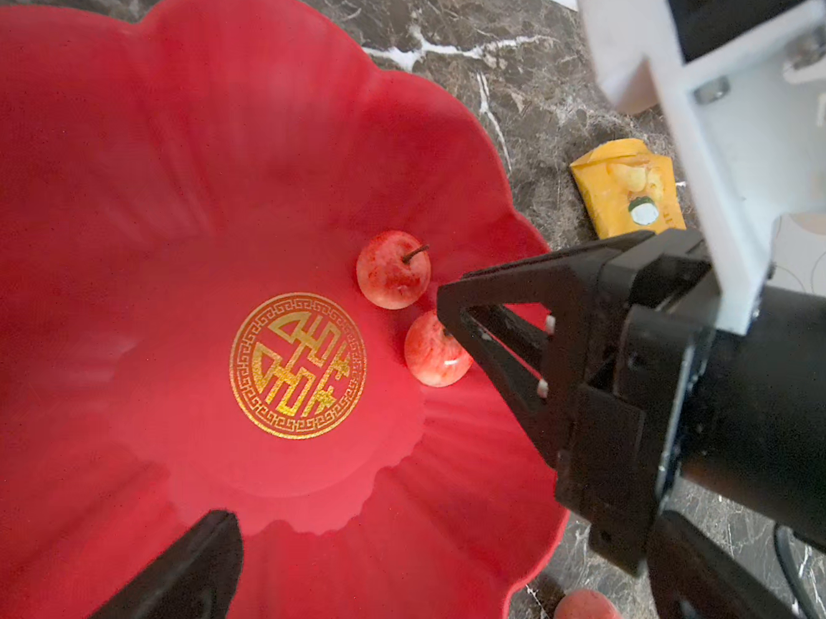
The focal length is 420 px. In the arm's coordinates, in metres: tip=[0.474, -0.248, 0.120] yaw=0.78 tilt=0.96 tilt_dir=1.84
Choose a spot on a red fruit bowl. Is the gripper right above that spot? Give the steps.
Red fruit bowl: pixel (126, 356)
Spot straight below the gripper: (300, 494)
Gap right in the image: about -0.068 m
Gap up in the image: about 0.045 m
Image right, in the arm's axes = (cos(yaw), sin(yaw)) = (cos(0.78), sin(0.78)) = (0.711, 0.703)
Image up, in the arm's axes = (-sin(yaw), cos(yaw)) = (-0.703, 0.711)
Move = gap right * image right + gap up * image up = -0.068 * (0.711, 0.703) + 0.045 * (-0.703, 0.711) = (-0.080, -0.016) m
Target = tip + move = (0.474, -0.248) + (-0.080, -0.016) = (0.394, -0.264) m
Distance to move = sqrt((-0.080)^2 + (-0.016)^2) = 0.082 m
Lined up (within 0.02 m)? 0.082 >= 0.02, so no
